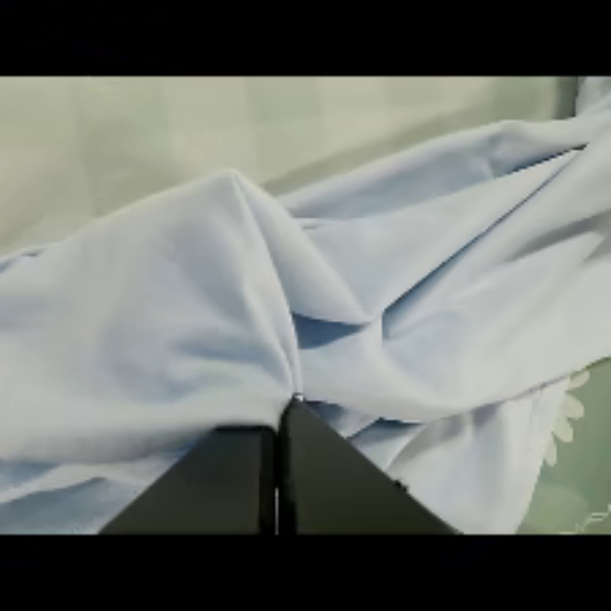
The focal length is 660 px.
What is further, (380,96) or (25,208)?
(380,96)

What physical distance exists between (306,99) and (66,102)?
111 mm

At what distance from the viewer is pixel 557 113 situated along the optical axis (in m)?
0.40

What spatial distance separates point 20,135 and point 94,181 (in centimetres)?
3.1

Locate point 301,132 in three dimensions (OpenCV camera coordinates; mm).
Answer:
(8, -87, 309)

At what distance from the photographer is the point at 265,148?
0.30 metres

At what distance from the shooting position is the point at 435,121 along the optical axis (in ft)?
1.15

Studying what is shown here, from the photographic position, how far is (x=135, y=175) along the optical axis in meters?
0.27

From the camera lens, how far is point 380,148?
0.33m

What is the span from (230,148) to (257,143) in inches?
0.56

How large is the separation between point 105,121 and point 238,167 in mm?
61

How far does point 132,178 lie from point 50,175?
3.2 cm

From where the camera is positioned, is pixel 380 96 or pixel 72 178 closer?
pixel 72 178

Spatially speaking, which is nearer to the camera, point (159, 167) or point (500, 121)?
point (159, 167)

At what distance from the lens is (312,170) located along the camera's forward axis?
1.030ft

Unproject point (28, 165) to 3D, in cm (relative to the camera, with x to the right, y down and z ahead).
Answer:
(-9.7, -5.8, 24.9)

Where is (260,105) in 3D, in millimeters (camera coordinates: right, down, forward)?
(-11, -96, 297)

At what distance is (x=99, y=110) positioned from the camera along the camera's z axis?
26.1cm

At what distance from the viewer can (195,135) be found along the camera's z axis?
0.926 feet

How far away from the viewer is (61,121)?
0.833 ft

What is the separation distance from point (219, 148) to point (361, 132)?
0.08 meters
